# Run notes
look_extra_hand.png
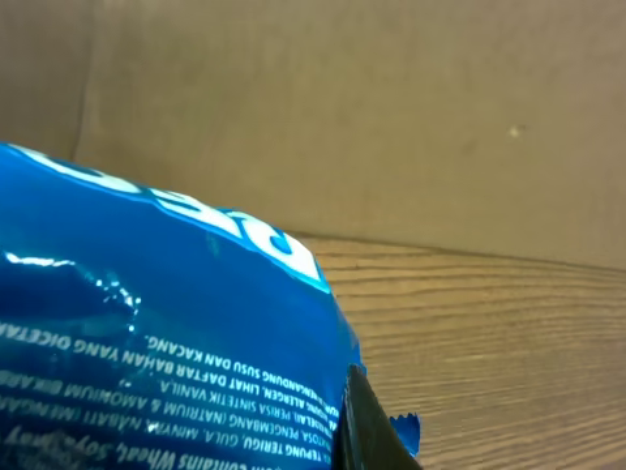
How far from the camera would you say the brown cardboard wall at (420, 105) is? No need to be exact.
About 8 inches.

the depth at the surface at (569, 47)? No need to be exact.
About 7 inches.

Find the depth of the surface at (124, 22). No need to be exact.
About 5 inches.

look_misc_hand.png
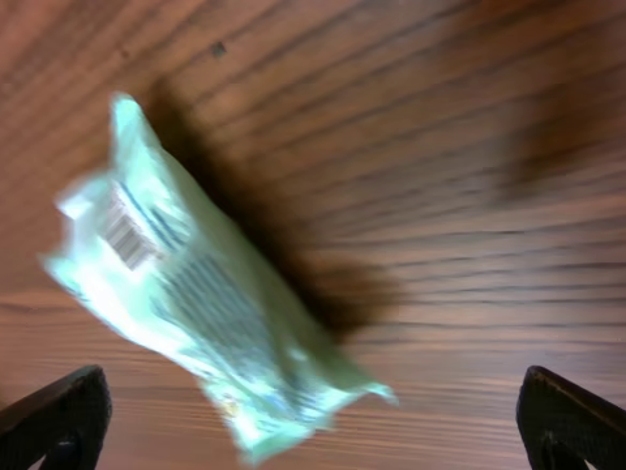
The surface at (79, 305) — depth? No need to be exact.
About 8 inches.

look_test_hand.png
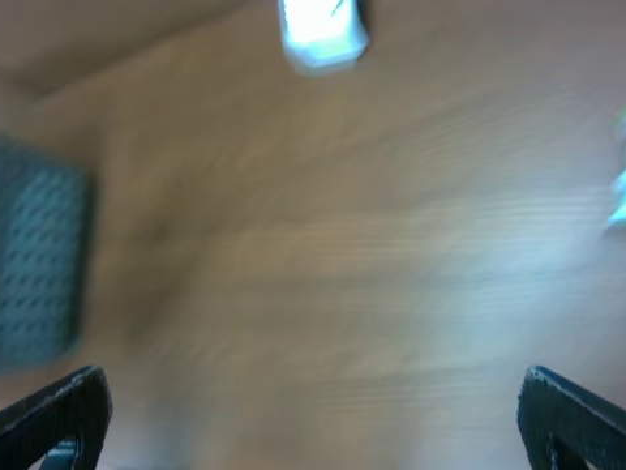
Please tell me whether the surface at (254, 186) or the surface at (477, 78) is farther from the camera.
The surface at (254, 186).

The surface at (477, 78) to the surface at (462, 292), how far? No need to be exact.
About 9 inches.

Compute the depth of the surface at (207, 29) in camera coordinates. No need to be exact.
About 28 inches.

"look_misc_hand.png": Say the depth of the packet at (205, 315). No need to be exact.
About 5 inches.

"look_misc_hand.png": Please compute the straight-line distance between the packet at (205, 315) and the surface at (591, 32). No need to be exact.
About 5 inches.

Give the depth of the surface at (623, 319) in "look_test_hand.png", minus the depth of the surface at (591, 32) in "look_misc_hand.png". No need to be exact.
11 inches.

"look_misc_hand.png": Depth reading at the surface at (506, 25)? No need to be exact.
About 4 inches.

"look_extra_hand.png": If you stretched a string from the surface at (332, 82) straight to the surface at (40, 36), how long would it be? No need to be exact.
About 4 inches.

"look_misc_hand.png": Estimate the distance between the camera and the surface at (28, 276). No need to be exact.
About 8 inches.

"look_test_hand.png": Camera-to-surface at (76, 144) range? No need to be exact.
About 34 inches.

